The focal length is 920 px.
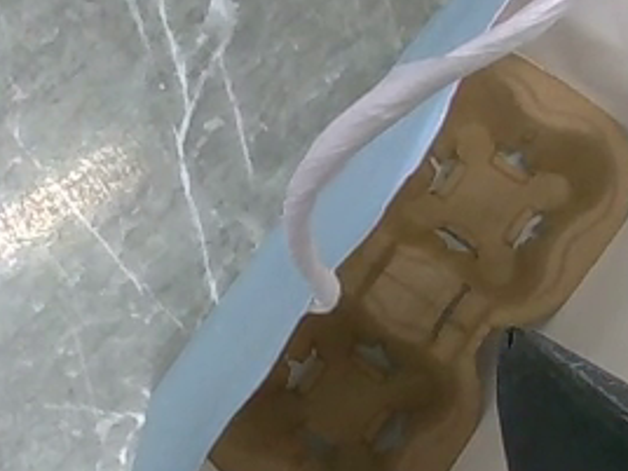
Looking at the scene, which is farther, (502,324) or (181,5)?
(181,5)

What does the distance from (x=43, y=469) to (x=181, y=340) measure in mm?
86

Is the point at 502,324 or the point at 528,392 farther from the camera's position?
the point at 502,324

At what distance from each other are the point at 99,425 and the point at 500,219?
0.675 feet

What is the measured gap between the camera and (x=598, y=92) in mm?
373

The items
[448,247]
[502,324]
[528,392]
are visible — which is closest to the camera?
[528,392]

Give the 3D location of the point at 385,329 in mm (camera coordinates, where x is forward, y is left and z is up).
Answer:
(385, -29, -39)

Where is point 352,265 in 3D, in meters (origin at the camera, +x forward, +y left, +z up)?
(0.389, -0.016, -0.013)

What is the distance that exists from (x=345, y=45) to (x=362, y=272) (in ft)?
0.376

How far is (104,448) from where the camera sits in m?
0.417

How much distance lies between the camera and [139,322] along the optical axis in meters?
0.420

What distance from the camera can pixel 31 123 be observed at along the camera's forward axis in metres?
0.414

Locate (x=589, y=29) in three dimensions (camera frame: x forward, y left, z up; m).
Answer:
(0.321, -0.095, 0.071)

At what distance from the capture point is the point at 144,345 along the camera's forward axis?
42.0 cm

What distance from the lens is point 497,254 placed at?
41.6 cm

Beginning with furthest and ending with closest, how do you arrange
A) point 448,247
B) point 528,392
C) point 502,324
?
point 448,247
point 502,324
point 528,392

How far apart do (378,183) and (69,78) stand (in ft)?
0.929

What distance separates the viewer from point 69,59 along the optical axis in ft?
1.367

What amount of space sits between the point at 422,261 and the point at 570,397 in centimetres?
27.3

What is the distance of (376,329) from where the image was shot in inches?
15.31

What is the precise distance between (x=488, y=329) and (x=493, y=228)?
0.057 metres

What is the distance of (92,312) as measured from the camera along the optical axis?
417 millimetres
